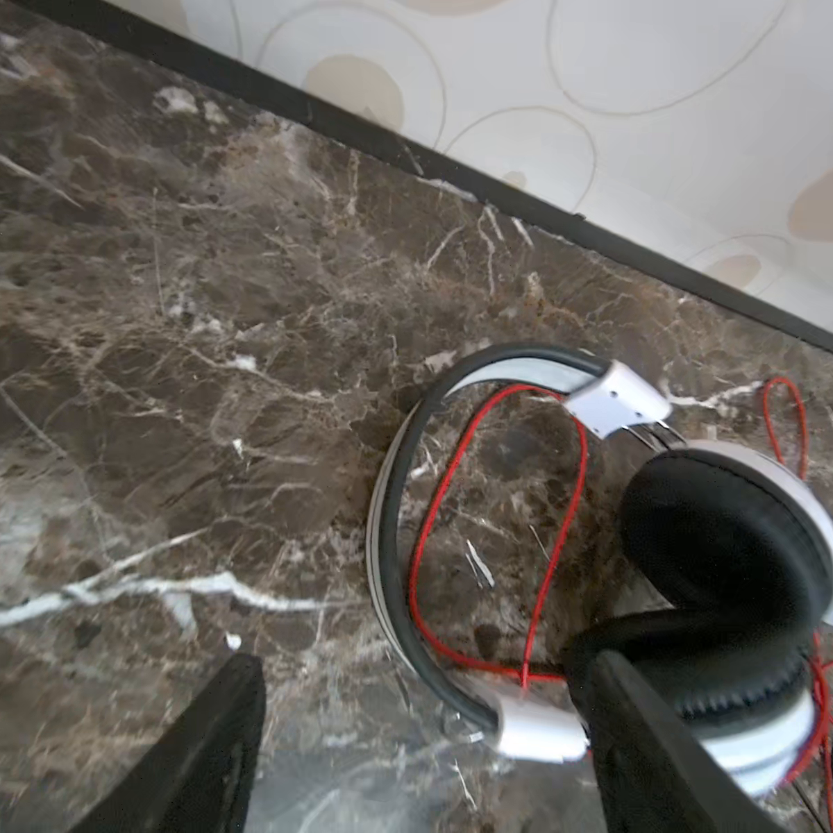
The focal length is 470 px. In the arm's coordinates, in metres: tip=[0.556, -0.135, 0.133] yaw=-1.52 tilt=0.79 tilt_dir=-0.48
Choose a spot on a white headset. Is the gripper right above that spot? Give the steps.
White headset: pixel (716, 539)
Where the gripper would land: (293, 597)
Offset right in the image ≈ 0.184 m
Offset up in the image ≈ 0.020 m
Image right, in the arm's axes = (cos(yaw), sin(yaw)) = (cos(-1.52), sin(-1.52)) = (0.051, -0.999)
Image up, in the arm's axes = (-sin(yaw), cos(yaw)) = (0.999, 0.051)
Move = offset right × image right + offset up × image up = 0.184 × (0.051, -0.999) + 0.020 × (0.999, 0.051) = (0.029, -0.183) m
Target = tip + move = (0.556, -0.135) + (0.029, -0.183) = (0.585, -0.318) m
Distance to move = √(0.029² + (-0.183)²) = 0.185 m
Lined up (within 0.02 m)? 0.185 ≥ 0.02, so no
